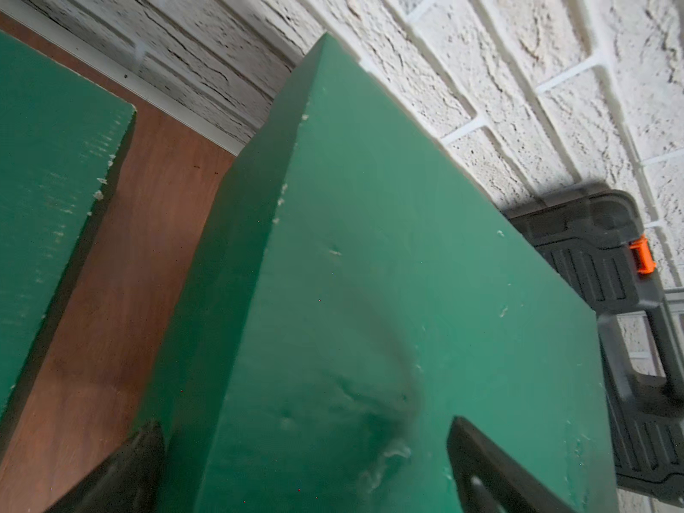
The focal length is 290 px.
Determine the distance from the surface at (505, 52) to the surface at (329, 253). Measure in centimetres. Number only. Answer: 25.3
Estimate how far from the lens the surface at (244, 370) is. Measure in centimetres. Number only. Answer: 8.5
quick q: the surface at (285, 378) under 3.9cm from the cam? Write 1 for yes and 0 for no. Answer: 0
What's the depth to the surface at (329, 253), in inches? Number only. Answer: 4.3
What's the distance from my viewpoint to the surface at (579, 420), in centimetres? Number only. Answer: 22.9
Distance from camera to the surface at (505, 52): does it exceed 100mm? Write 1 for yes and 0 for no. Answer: 1
